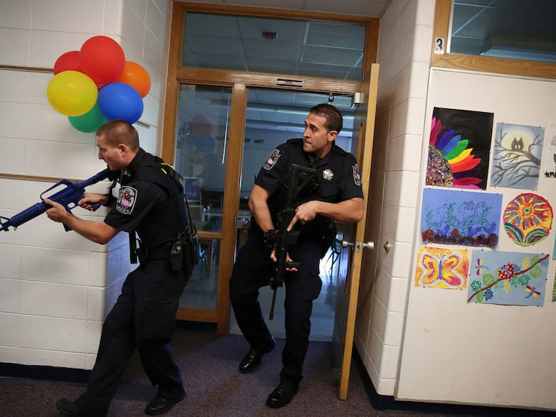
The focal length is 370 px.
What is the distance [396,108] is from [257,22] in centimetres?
137

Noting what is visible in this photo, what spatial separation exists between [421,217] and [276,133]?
9798 mm

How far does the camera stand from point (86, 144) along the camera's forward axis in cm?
196

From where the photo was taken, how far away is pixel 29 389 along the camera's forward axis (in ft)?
6.44

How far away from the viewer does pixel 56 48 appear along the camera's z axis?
1944 mm

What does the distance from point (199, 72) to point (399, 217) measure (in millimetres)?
1806

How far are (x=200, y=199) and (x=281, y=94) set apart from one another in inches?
179

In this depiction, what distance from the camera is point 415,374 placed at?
2.01 metres

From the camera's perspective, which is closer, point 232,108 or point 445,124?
point 445,124

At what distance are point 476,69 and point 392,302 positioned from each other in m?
1.31

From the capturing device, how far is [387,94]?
242 centimetres

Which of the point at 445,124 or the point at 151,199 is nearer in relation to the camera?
the point at 151,199

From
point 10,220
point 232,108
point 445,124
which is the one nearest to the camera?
point 10,220

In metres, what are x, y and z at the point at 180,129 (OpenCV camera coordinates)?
(-0.75, -0.61, 2.85)

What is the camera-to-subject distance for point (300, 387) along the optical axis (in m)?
2.21

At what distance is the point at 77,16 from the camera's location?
75.9 inches

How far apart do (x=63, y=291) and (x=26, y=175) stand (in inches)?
25.9

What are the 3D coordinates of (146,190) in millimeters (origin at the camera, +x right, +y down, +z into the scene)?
(-580, -78, 1627)

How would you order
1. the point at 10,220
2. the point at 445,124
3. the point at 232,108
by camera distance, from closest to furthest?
the point at 10,220, the point at 445,124, the point at 232,108

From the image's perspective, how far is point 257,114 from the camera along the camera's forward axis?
8.89m

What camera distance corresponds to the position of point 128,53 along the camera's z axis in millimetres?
2016

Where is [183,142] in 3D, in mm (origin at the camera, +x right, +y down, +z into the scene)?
(-738, -512, 2871)

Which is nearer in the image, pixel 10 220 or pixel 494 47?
pixel 10 220
